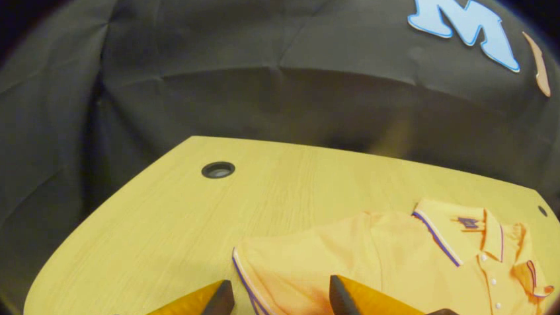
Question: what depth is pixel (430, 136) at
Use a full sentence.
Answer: The depth of pixel (430, 136) is 0.413 meters.

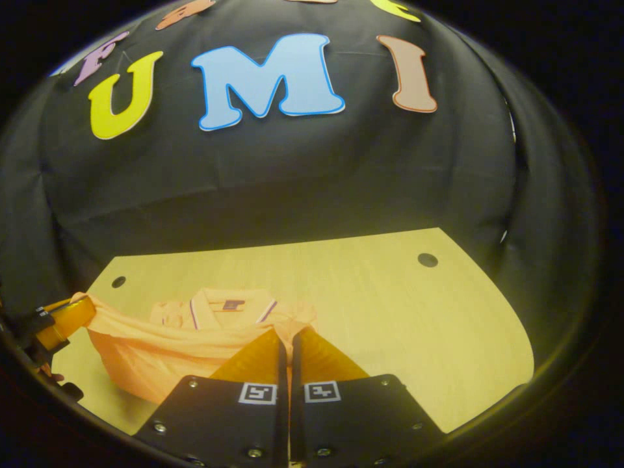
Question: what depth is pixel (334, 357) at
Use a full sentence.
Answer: The depth of pixel (334, 357) is 0.098 meters.

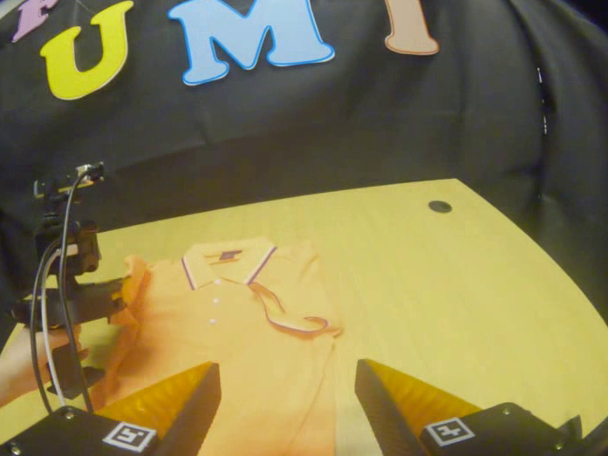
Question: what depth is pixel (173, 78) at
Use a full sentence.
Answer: The depth of pixel (173, 78) is 0.496 meters.

